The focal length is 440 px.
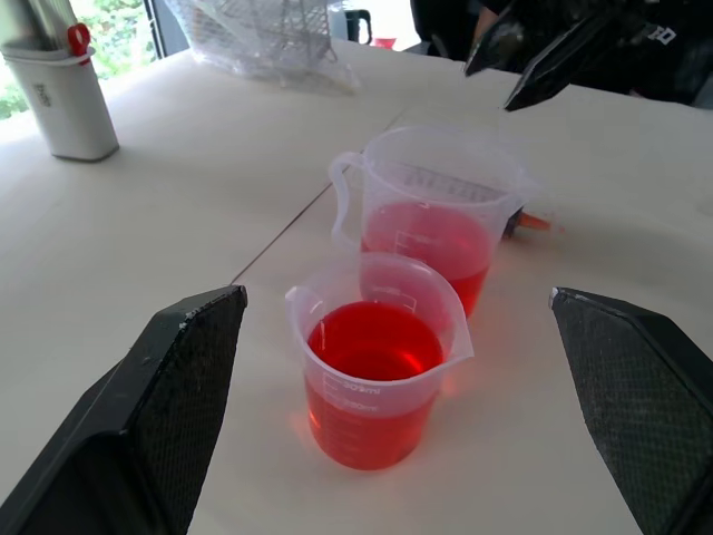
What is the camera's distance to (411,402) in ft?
0.61

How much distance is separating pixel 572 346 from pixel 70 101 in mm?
453

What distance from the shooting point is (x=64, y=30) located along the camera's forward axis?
0.36m

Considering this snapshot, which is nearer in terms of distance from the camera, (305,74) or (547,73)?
(547,73)

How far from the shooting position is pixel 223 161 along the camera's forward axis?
430 mm

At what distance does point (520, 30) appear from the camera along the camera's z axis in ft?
0.92

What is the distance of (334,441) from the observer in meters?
0.21

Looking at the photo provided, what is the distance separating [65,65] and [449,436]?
0.42 meters

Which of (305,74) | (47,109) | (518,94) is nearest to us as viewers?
(518,94)

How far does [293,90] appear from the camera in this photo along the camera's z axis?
569mm

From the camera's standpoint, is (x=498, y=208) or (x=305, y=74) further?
(x=305, y=74)

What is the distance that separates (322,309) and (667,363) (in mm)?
169

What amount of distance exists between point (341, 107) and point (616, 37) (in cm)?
35.7

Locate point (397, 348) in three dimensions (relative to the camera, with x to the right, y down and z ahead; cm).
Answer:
(2.1, 4.1, 23.1)

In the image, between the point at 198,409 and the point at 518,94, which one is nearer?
the point at 198,409

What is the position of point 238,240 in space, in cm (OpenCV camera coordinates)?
(-9.2, -2.3, 34.3)

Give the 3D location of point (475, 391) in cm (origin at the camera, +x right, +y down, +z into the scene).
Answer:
(7.0, 7.3, 26.2)

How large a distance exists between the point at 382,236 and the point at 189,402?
199mm

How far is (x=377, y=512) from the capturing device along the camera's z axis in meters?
0.21

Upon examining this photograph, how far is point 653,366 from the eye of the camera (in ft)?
0.22

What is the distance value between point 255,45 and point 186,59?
15.4cm

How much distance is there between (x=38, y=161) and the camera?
0.41m

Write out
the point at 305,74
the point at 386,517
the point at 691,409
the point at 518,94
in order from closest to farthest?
the point at 691,409
the point at 386,517
the point at 518,94
the point at 305,74
